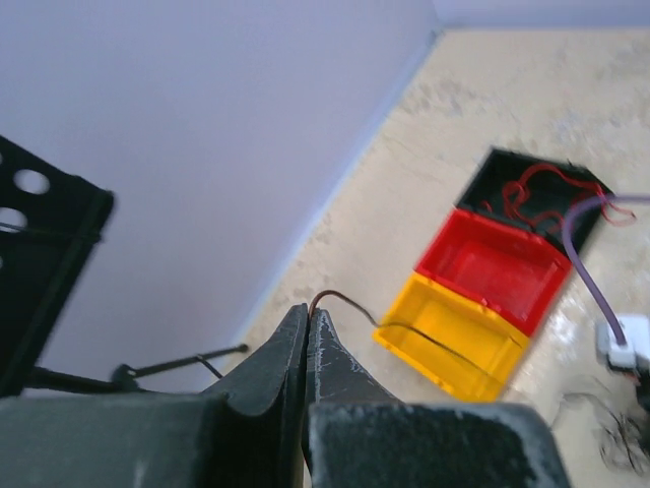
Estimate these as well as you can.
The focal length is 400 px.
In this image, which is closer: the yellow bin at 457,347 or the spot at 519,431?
the spot at 519,431
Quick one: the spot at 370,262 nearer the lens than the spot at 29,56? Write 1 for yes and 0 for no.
0
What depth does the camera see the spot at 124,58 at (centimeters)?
55.1 cm
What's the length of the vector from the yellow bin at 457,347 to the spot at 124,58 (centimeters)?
63.9 cm
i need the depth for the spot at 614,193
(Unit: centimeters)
58.6 cm
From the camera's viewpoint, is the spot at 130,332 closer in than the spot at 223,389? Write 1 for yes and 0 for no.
0
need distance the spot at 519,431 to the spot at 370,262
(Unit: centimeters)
71.6 cm
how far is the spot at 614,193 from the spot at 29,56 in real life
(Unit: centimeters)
81.8 cm
